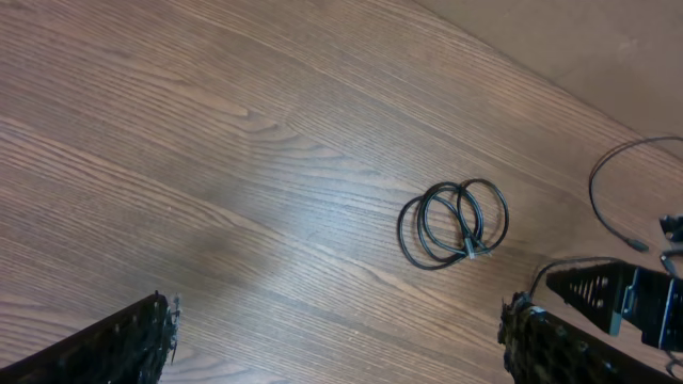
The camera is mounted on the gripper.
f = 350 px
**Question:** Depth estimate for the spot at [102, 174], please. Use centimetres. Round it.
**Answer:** 38 cm

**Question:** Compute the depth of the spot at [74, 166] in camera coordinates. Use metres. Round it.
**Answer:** 0.38 m

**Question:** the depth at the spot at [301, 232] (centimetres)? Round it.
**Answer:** 43 cm

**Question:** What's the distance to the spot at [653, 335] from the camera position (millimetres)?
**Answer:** 294 mm

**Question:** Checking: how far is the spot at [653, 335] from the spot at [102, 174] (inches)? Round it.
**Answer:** 22 in

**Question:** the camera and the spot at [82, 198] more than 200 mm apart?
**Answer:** yes

